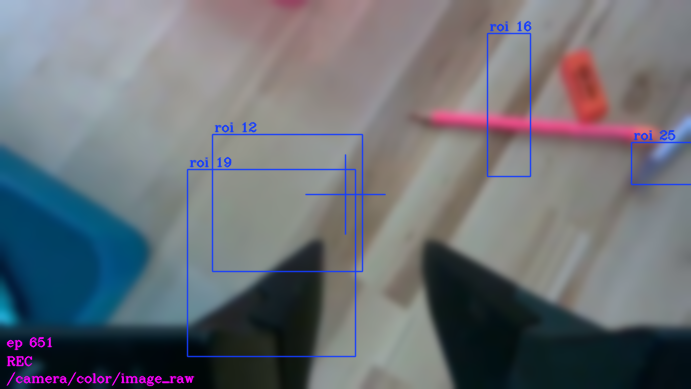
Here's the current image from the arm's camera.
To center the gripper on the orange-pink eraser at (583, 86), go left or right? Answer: right
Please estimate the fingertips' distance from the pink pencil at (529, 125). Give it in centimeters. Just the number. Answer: 18.8
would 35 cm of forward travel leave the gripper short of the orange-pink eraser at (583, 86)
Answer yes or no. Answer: No
